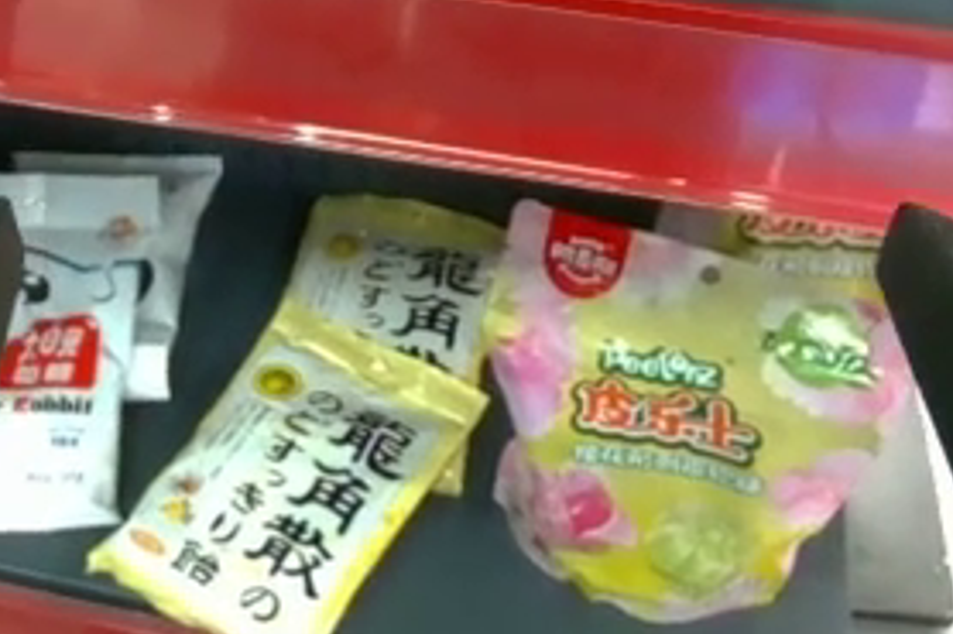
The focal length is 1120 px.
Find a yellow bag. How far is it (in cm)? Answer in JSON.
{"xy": [262, 529], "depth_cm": 57.0}
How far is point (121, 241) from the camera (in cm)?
66.3
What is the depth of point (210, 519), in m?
0.57
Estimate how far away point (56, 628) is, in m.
0.59
